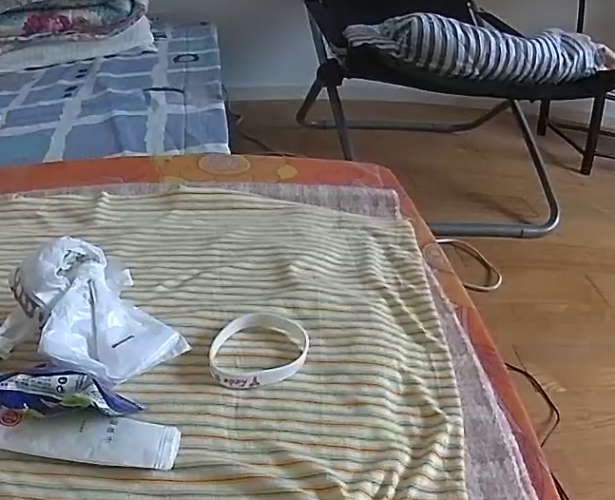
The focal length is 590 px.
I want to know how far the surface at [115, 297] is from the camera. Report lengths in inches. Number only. 15.6
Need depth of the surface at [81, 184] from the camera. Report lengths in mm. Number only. 638
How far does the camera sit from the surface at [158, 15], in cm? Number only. 179.3
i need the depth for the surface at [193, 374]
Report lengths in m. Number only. 0.378
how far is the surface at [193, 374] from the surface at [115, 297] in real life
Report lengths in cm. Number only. 8.0
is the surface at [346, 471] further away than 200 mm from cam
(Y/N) Y
